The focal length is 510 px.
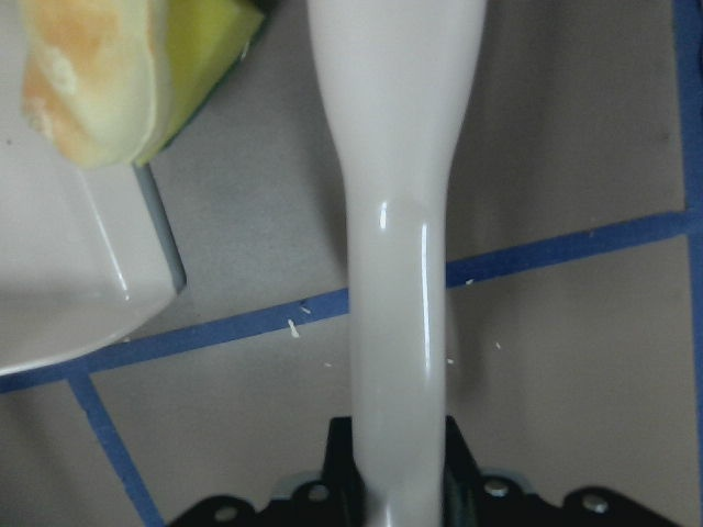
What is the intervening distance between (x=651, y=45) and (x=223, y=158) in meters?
0.139

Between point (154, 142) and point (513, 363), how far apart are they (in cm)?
14.7

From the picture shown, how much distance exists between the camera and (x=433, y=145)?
11.2 centimetres

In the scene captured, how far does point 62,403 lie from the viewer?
20.7 centimetres

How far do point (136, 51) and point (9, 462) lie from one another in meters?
0.193

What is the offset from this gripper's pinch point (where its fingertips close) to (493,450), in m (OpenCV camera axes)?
(0.045, 0.019, 0.049)

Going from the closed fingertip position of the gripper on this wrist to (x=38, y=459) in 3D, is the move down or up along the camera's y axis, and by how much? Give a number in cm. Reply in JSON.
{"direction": "down", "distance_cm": 2.6}

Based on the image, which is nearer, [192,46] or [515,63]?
[192,46]

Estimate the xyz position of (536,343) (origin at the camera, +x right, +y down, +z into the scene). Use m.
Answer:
(0.068, 0.030, 0.191)

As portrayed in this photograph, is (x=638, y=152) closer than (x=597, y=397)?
Yes

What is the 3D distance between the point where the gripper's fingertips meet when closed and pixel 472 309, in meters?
0.059

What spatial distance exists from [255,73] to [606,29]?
0.357 ft

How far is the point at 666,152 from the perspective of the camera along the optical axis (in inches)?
6.55

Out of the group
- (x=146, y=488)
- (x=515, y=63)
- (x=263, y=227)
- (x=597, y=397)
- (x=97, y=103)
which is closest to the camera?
(x=97, y=103)

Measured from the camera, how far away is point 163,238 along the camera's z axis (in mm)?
179

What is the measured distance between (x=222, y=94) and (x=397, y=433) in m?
0.116

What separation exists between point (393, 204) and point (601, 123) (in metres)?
0.093

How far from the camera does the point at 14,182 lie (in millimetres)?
171

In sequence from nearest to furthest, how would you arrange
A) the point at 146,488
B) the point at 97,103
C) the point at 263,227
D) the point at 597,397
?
the point at 97,103, the point at 263,227, the point at 597,397, the point at 146,488

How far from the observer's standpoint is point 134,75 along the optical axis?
5.01 inches

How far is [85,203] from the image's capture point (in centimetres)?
17.5

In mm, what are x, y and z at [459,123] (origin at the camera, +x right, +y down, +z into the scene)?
(24, -32, 117)

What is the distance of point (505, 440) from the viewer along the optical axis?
20.7 centimetres

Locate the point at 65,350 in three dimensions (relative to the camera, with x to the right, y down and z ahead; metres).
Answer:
(-0.099, 0.030, 0.175)

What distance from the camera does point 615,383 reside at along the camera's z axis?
0.645ft

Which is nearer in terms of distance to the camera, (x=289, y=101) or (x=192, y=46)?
(x=192, y=46)

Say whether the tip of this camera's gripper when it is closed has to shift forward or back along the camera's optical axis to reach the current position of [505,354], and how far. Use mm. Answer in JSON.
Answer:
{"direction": "forward", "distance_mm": 33}
